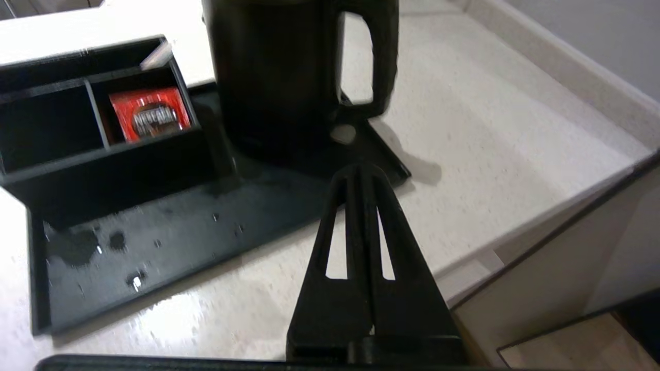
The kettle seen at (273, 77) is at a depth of 285 mm.
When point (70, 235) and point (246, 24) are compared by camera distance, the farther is point (70, 235).
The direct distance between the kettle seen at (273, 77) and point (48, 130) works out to 219 mm.
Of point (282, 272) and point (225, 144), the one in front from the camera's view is point (282, 272).
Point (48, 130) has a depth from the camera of 306 mm.
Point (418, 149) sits 428 mm from the camera.
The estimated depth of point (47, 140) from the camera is 311 mm.
